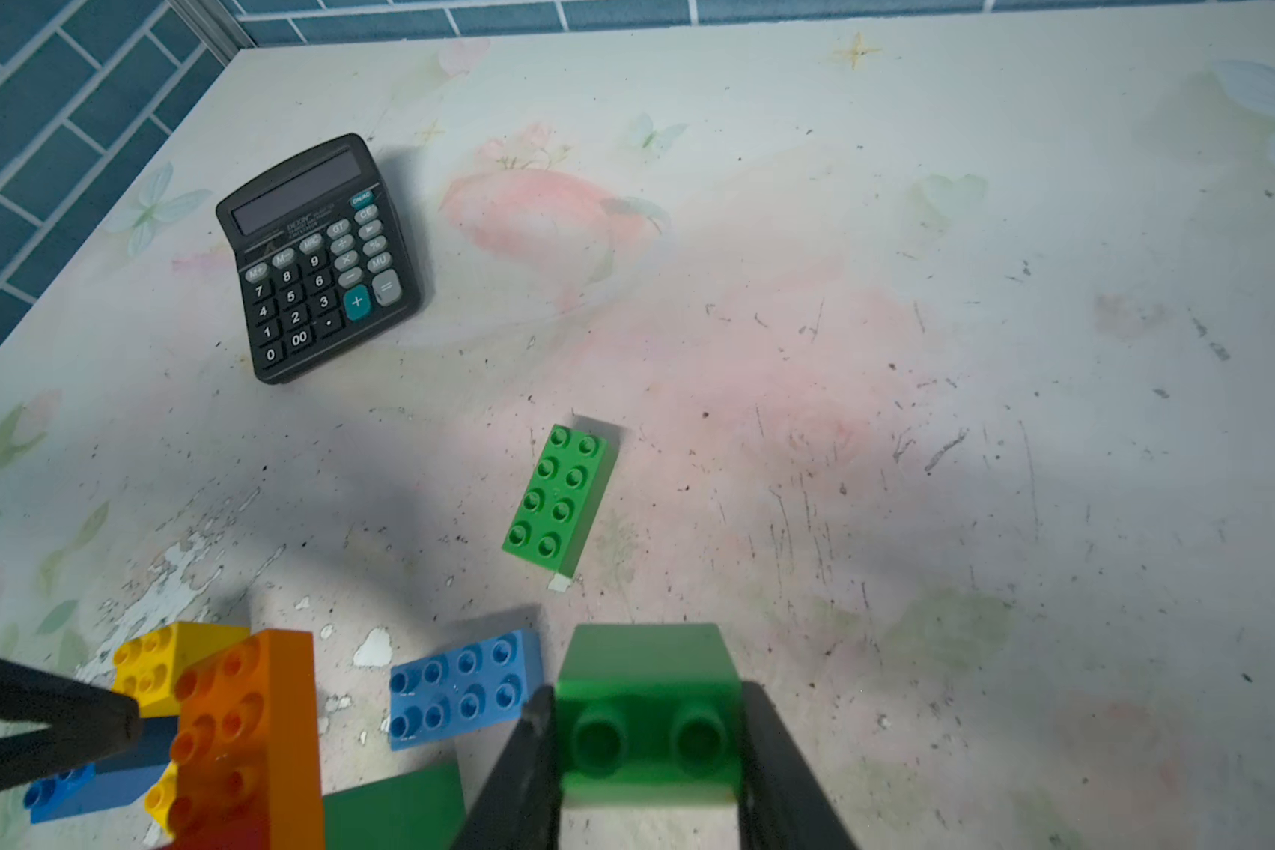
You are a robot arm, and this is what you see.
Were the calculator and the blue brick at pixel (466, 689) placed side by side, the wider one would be the calculator.
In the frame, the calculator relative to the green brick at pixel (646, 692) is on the left.
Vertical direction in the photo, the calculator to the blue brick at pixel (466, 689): down.
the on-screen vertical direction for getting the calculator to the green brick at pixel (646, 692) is down
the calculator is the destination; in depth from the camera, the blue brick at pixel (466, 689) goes farther
